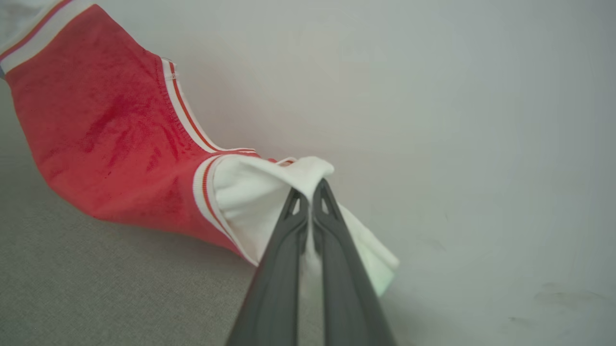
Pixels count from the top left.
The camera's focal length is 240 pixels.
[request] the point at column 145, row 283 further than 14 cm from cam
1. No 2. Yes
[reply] 2.
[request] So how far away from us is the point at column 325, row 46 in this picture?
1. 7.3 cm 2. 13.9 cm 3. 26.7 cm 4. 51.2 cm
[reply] 3.
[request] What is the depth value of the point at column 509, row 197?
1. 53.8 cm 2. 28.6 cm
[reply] 2.
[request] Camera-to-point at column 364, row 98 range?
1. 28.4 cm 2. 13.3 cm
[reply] 1.
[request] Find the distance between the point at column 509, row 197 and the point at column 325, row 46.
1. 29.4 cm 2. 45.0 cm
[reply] 1.
